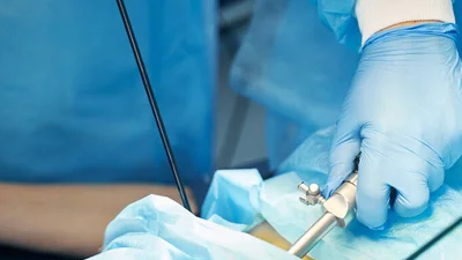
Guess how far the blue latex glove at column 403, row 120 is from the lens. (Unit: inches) About 25.8 in
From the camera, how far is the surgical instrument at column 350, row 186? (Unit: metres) About 0.639 m
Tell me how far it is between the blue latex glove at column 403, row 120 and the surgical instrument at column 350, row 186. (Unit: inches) About 2.5 in
